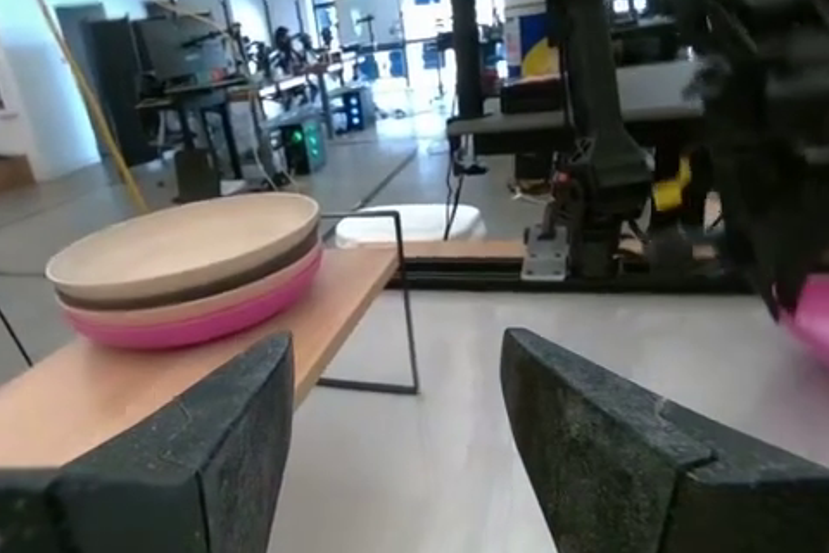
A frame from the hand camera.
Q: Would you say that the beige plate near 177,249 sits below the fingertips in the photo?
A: No.
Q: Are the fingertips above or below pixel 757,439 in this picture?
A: Above.
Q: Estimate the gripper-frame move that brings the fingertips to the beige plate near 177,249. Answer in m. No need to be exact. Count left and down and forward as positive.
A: +0.15, +0.08, +0.33
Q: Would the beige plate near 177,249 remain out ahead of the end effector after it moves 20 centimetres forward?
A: Yes.
